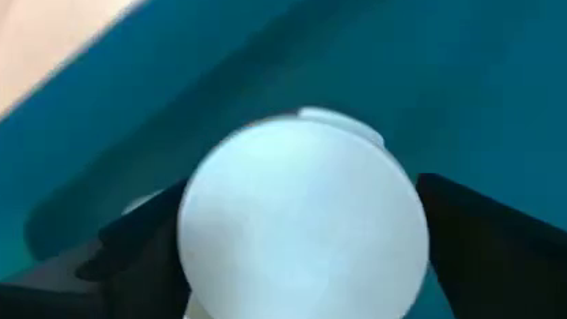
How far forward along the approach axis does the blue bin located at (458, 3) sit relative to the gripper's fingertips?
1.8 in more.
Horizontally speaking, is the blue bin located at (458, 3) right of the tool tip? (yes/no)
yes
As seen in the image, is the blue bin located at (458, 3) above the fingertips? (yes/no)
Yes.
